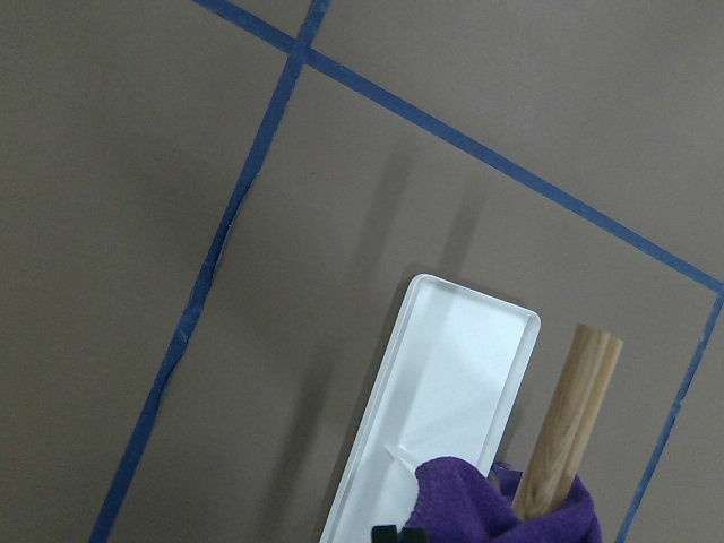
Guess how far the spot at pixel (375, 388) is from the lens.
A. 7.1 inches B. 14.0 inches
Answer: B.
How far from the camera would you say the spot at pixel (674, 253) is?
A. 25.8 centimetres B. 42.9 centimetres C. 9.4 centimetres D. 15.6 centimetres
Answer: B.
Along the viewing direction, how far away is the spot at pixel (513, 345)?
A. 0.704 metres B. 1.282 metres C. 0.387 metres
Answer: C.
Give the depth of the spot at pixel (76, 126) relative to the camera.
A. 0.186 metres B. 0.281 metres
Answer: B.
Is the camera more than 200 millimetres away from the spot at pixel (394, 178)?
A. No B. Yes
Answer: B.
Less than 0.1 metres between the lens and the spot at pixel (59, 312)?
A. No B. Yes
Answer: A.
